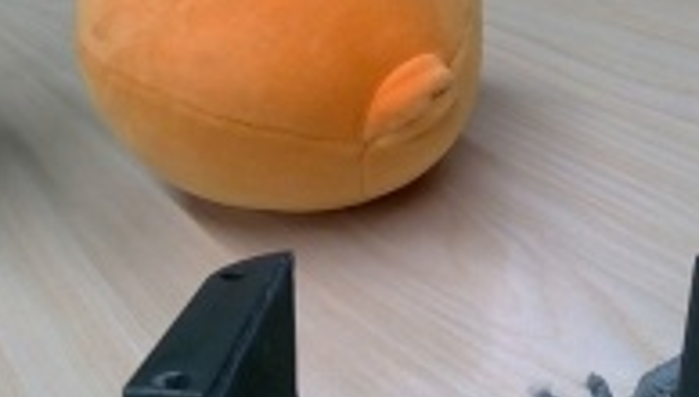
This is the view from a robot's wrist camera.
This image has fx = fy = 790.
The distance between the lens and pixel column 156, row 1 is 10 inches.
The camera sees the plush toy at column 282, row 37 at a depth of 9 inches.
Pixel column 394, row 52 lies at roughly 9 inches from the camera.
